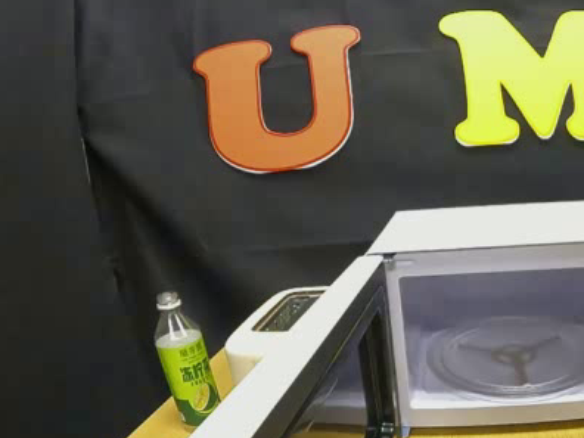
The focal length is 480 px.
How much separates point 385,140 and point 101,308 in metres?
0.64

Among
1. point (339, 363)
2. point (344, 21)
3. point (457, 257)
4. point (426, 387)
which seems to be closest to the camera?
point (339, 363)

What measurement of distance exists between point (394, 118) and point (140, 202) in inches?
19.68

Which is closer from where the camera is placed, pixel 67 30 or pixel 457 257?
pixel 457 257

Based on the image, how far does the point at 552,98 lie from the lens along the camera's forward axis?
71.6 cm

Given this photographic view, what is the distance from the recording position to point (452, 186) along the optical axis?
0.78m

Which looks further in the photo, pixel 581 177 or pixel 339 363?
pixel 581 177

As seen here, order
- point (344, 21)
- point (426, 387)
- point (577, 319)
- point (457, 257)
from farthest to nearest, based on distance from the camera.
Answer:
point (344, 21) → point (577, 319) → point (426, 387) → point (457, 257)

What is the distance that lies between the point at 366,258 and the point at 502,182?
45.3 centimetres

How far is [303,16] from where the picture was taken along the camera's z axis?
81.0cm

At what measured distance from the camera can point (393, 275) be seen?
0.42m

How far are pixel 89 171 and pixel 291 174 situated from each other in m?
0.41

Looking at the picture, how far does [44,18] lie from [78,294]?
0.63 meters

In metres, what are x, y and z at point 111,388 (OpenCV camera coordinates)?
(-0.379, 0.368, 0.849)

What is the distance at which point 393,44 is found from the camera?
78.1 centimetres

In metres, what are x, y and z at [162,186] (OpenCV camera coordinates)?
(-0.245, -0.074, 0.871)

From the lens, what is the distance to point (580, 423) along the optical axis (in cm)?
39.7

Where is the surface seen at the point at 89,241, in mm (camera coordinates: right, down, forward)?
(-396, 36, 859)

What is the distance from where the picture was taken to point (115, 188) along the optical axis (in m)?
0.89

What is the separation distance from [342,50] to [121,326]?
2.380 feet

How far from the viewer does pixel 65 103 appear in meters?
0.83

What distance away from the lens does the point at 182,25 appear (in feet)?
2.78

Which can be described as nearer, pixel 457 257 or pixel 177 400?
pixel 457 257
